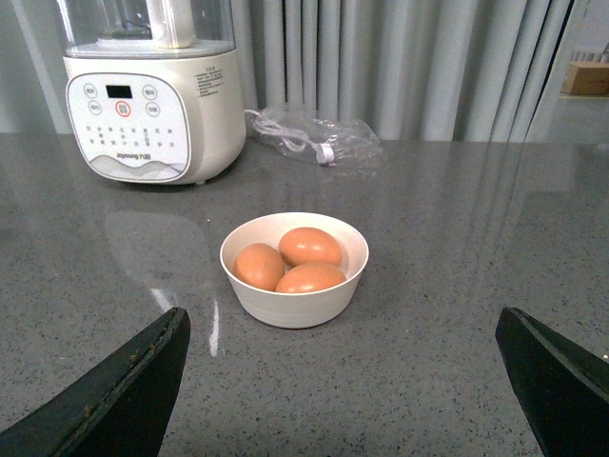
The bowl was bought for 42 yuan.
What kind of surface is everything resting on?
A dark grey speckled tabletop
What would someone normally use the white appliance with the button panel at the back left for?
Preparing food or drinks
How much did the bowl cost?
42 yuan
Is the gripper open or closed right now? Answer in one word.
Open
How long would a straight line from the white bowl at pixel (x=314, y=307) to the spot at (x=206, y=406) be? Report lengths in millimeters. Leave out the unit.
94
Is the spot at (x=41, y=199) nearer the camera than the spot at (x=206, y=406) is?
No.
